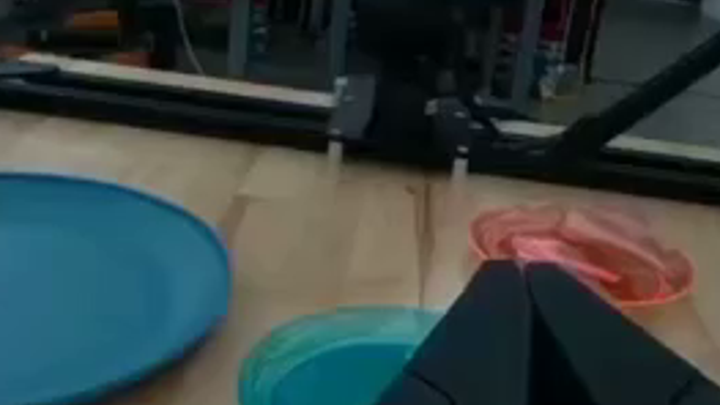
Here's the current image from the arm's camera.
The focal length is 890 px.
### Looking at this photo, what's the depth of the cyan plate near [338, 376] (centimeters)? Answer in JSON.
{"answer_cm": 44.8}

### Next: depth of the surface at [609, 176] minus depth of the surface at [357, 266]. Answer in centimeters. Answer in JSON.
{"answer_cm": 18.3}

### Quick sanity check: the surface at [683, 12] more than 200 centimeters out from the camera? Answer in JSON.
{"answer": true}

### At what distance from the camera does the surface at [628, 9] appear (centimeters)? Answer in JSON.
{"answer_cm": 479.0}

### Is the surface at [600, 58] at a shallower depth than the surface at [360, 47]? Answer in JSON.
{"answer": false}

